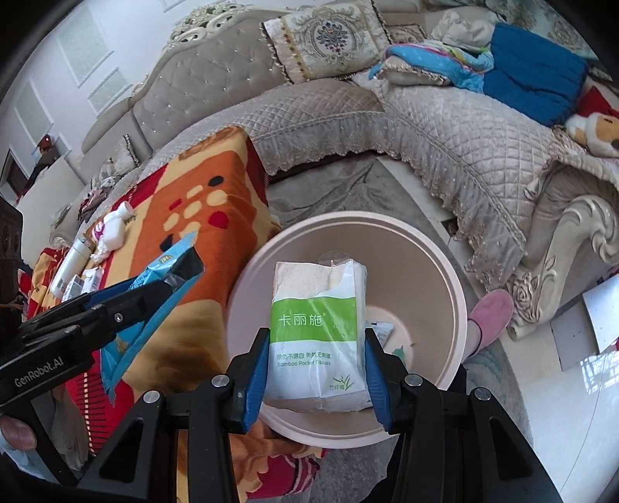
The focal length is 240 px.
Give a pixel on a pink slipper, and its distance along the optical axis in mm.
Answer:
(489, 313), 418 mm

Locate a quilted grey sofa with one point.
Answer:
[445, 128]

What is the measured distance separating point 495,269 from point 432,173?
0.39 metres

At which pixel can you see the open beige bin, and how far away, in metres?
(437, 255), 0.224 metres

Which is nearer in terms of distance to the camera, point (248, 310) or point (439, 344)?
point (439, 344)

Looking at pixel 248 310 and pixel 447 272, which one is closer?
pixel 447 272

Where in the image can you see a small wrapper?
(381, 331)

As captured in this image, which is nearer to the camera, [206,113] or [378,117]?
[378,117]

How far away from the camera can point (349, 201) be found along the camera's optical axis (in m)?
0.92

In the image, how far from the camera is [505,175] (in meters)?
0.34

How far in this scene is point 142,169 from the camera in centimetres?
122.0

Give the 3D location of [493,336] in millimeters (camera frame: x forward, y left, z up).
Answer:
(423, -422, -142)

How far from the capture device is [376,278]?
1.203 ft

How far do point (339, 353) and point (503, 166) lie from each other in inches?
21.14

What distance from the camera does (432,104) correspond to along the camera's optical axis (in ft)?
1.76

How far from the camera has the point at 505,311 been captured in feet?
1.33

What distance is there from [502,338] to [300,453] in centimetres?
58.2

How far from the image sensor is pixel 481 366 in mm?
458

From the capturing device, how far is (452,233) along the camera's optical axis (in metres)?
0.70

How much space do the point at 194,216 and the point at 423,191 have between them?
84.4 cm

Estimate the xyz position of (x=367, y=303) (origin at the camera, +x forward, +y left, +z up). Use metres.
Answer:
(0.454, -0.108, -0.056)
